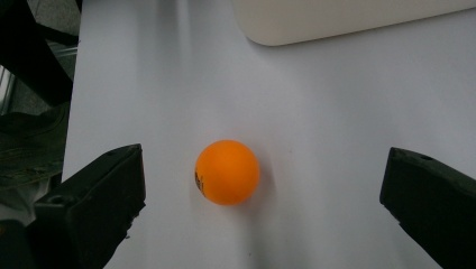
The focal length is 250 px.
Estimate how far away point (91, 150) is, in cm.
19.0
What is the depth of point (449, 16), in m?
0.203
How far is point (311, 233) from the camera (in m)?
0.152
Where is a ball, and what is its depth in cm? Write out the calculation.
Location: (227, 170)
Opposite edges: (227, 140), (227, 205)
Size in pixels = 205 − 140 = 65 px
Physical size ≈ 3.8 cm
Depth = focal length × physical size ÷ size in pixels = 250 × 3.8 ÷ 65 = 14.6 cm
